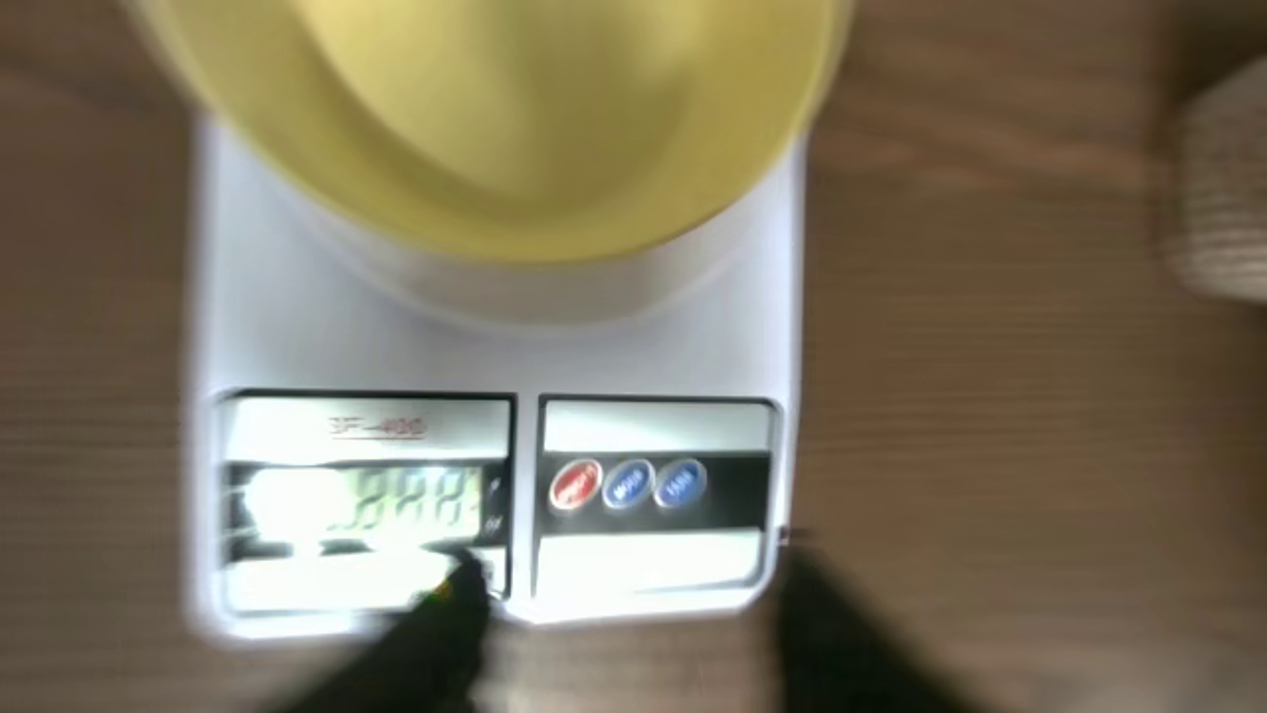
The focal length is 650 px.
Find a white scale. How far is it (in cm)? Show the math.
Pixel: (547, 424)
Edges: (189, 380), (796, 403)
Apparent size = sqrt((796 - 189)**2 + (403 - 380)**2) = 607 px
Physical size ~ 15.4 cm
Distance = focal length * physical size / apparent size = 650 * 15.4 / 607 = 16.5 cm
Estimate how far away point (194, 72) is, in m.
0.092
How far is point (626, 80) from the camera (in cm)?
15.2
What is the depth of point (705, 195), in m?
0.123
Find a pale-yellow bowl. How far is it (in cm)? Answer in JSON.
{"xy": [521, 129], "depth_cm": 14.7}
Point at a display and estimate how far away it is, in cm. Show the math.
Pixel: (389, 506)
Edges: (246, 507), (480, 507)
Apparent size = 480 - 246 = 234 px
Physical size ~ 5.4 cm
Distance = focal length * physical size / apparent size = 650 * 5.4 / 234 = 15.0 cm
